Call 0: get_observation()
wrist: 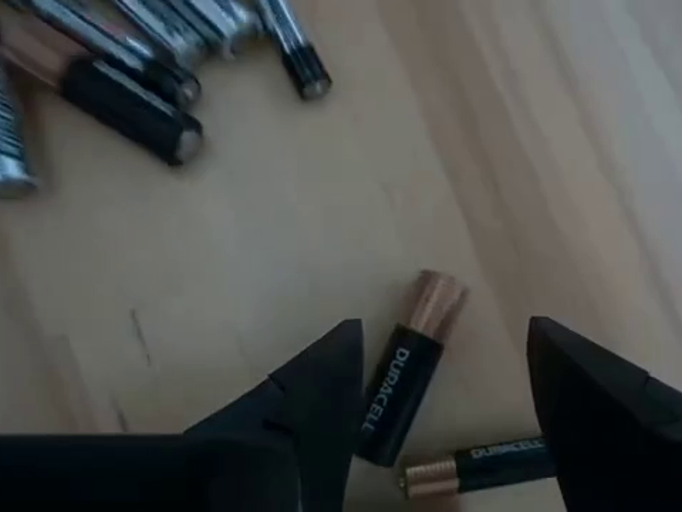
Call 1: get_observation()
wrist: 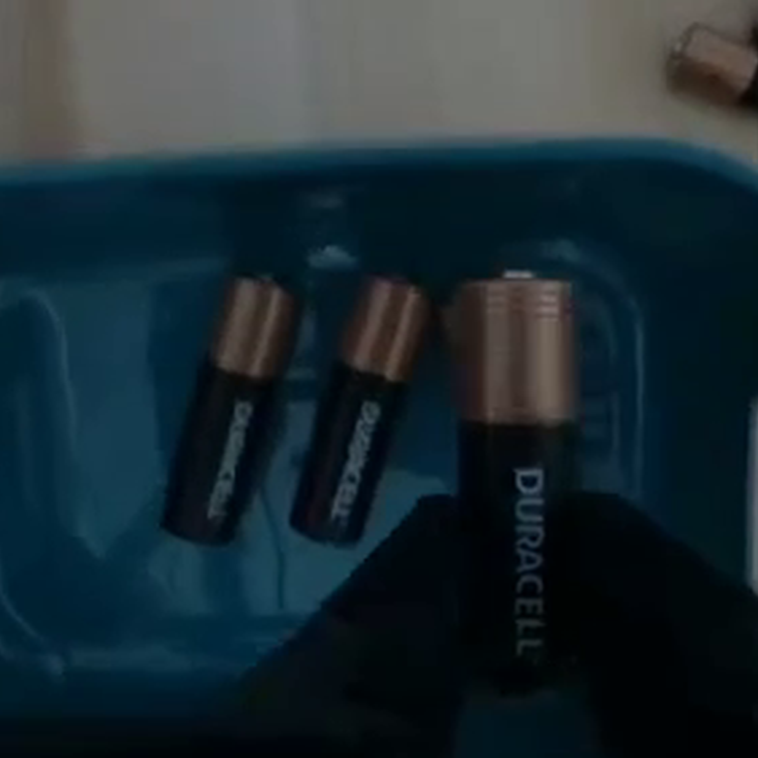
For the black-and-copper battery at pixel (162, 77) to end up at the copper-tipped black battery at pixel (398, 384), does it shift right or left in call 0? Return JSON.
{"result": "right"}
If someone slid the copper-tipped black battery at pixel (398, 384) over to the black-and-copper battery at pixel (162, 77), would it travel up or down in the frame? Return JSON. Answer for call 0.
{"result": "up"}
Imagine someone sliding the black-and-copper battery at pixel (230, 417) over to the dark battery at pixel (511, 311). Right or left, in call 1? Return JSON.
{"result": "right"}
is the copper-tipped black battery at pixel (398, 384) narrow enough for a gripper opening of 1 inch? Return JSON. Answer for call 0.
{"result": true}
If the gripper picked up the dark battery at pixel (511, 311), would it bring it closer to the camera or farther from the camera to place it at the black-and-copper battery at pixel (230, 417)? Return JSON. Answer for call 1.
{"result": "farther"}
